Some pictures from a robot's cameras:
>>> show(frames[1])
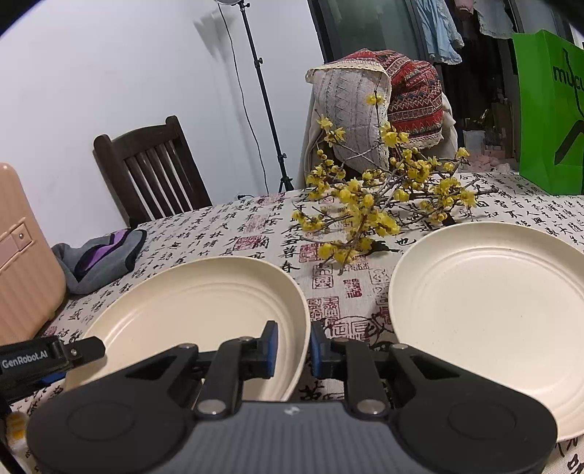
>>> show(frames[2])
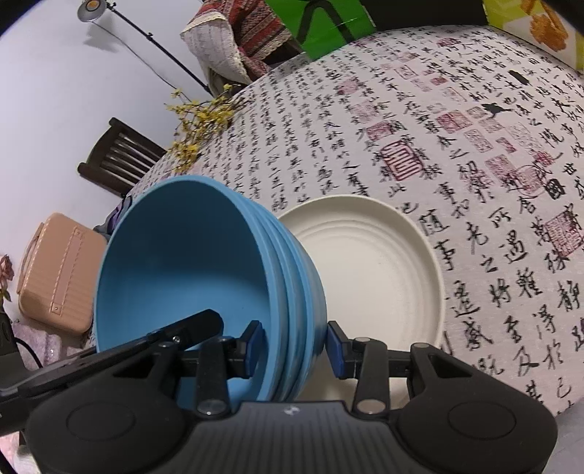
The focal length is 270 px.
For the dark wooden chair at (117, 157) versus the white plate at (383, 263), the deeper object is the dark wooden chair.
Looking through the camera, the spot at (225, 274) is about 18.2 cm away.
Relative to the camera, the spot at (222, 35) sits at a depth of 74.9 cm.
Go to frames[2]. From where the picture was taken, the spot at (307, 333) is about 11.3 cm away.
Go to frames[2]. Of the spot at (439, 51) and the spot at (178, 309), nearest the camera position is the spot at (178, 309).
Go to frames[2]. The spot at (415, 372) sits 7.6 cm from the camera.
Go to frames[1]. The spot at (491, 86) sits 228.1 cm from the camera.
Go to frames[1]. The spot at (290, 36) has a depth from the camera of 120.2 cm.
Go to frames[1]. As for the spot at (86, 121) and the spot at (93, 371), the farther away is the spot at (86, 121).
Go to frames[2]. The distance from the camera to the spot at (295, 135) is 40.0 cm.
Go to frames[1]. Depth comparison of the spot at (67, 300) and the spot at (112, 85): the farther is the spot at (112, 85).
